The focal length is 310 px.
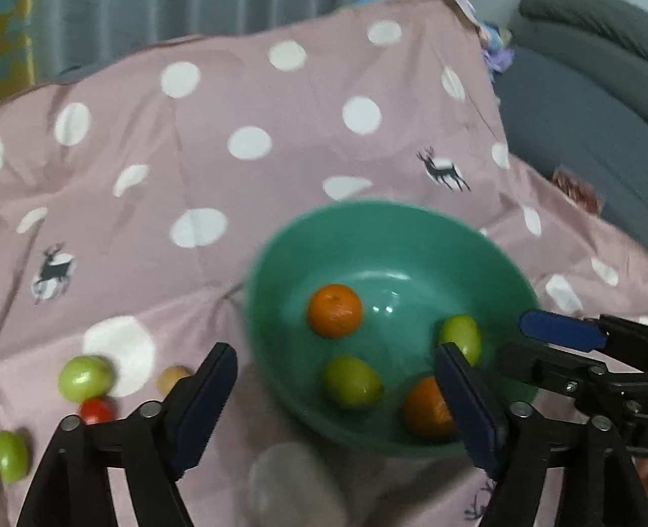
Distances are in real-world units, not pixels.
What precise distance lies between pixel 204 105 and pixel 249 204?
229 millimetres

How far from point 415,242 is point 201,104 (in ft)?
1.37

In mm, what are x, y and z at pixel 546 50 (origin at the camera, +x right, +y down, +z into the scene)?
(612, -599, 539)

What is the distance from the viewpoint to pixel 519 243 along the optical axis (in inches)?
15.29

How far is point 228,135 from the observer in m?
0.46

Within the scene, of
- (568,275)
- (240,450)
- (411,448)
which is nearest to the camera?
(411,448)

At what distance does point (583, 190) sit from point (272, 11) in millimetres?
1004

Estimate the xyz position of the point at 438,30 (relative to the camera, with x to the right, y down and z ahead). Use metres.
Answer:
(0.220, -0.459, 0.452)

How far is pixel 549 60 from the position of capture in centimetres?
51.8

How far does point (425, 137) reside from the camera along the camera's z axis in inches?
19.84

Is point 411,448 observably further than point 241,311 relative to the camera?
No

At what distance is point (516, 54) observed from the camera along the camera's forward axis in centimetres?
56.8

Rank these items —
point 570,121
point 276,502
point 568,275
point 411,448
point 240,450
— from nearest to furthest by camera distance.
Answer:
point 411,448
point 276,502
point 240,450
point 568,275
point 570,121

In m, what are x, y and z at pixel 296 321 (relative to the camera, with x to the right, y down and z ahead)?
(-0.022, 0.047, 0.246)

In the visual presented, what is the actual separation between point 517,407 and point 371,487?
13.5 centimetres

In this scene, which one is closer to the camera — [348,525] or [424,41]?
[348,525]

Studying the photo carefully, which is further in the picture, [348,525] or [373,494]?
[373,494]

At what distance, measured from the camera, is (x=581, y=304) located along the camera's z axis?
0.31 metres

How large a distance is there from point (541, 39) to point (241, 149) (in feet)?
2.93

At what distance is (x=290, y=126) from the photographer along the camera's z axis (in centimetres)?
48.6

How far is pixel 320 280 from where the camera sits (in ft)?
0.89

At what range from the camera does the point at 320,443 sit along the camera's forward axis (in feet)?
0.56

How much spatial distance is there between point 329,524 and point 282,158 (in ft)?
1.49
